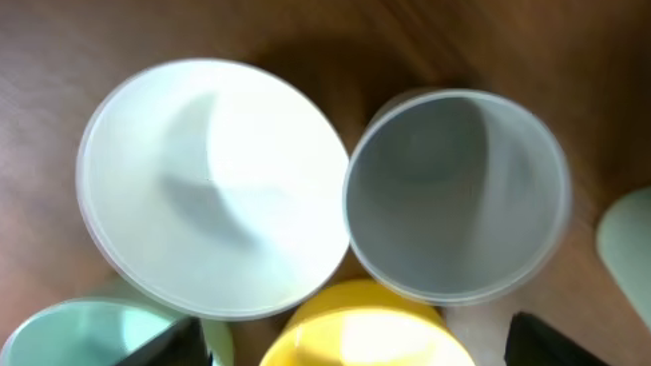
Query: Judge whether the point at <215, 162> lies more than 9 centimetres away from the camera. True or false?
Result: True.
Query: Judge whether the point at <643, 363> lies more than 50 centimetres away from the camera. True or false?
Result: False.
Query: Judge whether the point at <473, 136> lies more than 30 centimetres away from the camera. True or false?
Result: False.
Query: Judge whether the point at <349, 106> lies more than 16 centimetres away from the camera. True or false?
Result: True.
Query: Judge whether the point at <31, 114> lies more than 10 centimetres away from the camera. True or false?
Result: True.
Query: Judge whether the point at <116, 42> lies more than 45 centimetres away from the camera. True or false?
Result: False.
